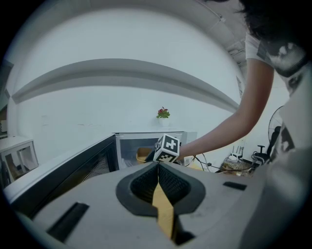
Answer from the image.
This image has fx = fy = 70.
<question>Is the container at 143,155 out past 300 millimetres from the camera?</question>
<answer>yes</answer>
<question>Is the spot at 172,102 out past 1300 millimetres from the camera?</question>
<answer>no</answer>
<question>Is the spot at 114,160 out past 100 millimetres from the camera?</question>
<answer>yes</answer>
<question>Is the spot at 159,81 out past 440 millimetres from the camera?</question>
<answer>yes</answer>
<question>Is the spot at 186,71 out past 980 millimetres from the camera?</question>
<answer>no</answer>
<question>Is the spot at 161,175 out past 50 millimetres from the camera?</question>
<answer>yes</answer>
